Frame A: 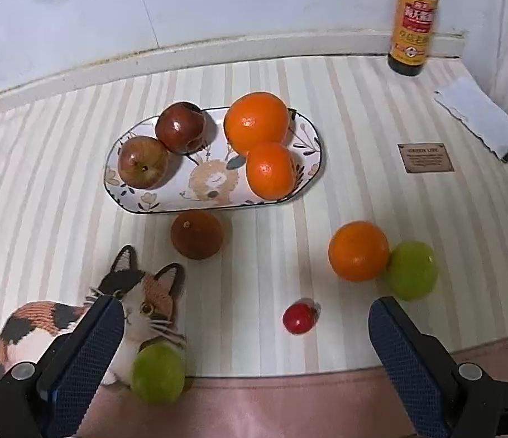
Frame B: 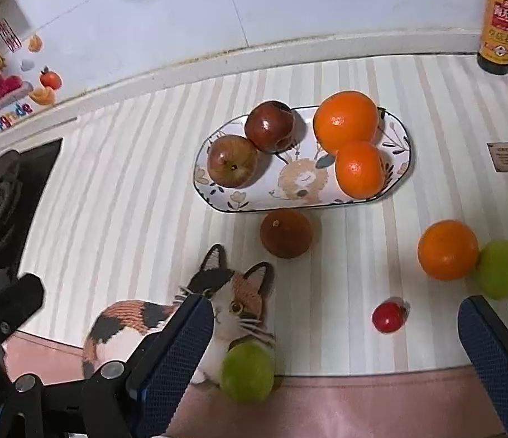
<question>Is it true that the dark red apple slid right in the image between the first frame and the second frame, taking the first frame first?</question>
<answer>Yes</answer>
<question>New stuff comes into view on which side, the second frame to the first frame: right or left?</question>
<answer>Right</answer>
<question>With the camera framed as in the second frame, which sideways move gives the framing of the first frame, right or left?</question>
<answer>Right</answer>
